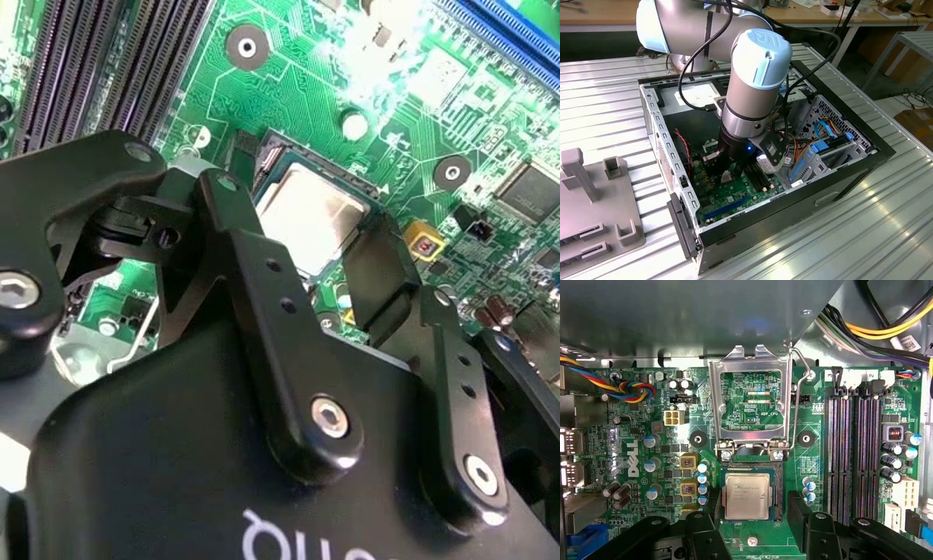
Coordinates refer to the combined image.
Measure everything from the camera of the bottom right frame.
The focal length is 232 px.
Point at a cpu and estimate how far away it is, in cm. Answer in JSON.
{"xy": [747, 495], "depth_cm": 15.6}
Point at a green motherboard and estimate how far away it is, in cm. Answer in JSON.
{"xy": [811, 455], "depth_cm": 16.1}
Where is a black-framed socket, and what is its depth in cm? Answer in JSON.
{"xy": [777, 496], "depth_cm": 16.1}
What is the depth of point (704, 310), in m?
0.09
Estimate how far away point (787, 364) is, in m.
0.13
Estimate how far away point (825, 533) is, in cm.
9.3
